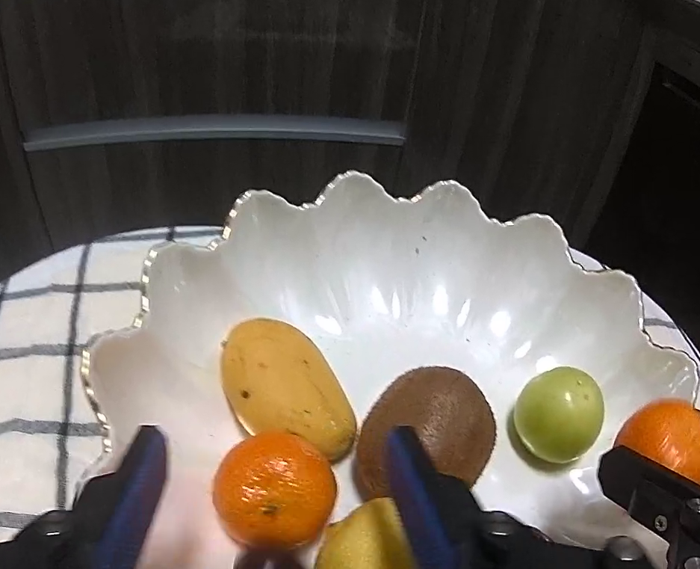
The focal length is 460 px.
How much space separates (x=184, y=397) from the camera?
19.1 centimetres

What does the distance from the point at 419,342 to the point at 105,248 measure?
0.750ft

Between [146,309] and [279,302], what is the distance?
7.9 cm

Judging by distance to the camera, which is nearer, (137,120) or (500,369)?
(500,369)

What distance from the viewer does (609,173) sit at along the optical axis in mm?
732

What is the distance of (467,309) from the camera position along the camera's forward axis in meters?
0.28

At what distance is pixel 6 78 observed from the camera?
480 mm

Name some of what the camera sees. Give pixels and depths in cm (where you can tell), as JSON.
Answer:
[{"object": "small mandarin", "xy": [276, 488], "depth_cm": 14.9}, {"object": "green fruit", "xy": [559, 413], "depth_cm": 19.6}, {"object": "kiwi", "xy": [427, 434]}, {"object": "white scalloped bowl", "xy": [394, 274], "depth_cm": 28.1}, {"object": "mango", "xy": [285, 386], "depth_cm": 19.0}]

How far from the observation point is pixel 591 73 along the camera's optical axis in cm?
62.8

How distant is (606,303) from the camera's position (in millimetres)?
243

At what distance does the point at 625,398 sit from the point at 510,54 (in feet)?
1.85

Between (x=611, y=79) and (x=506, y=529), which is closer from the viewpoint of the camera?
(x=506, y=529)

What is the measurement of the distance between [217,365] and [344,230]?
0.355ft

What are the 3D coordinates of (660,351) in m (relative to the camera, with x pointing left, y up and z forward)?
(-0.174, -0.032, 0.210)

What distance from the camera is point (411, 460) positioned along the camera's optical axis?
9.7cm

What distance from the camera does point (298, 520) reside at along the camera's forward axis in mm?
147

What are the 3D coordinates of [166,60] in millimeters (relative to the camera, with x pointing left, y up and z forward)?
(236, 311, 538)

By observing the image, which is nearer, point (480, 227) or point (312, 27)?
point (480, 227)
